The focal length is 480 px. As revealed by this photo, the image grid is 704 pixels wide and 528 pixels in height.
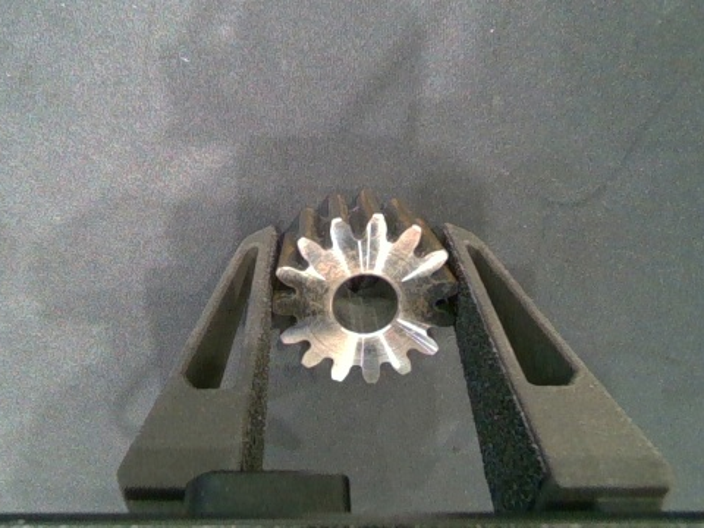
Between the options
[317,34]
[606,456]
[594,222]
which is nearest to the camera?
[606,456]

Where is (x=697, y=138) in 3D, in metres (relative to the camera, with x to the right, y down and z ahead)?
(0.084, -0.031, 0.123)

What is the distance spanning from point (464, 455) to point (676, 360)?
0.069m

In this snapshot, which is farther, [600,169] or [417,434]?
[417,434]

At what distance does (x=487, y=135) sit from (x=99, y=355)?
4.92 inches

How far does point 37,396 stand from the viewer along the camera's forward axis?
141 millimetres

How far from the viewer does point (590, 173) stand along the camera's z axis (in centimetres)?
12.5

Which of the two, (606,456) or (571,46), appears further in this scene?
(571,46)

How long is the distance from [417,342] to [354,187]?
0.042m

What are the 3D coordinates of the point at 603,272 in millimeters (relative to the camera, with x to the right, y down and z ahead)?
(68, 2, 136)

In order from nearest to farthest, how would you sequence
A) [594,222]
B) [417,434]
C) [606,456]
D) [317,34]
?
[606,456], [317,34], [594,222], [417,434]

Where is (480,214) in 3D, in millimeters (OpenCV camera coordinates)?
(33, -13, 127)

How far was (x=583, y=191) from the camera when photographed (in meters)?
0.126

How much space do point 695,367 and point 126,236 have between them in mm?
169

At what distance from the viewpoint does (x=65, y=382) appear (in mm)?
140

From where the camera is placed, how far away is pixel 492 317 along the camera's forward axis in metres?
0.090

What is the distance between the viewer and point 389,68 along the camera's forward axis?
4.41 inches

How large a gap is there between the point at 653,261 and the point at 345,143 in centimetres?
9.0

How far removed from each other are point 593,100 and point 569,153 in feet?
0.042

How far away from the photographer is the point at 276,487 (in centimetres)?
5.8

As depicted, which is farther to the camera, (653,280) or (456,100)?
(653,280)

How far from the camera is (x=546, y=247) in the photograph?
0.132 meters

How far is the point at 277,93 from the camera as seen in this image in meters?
0.112
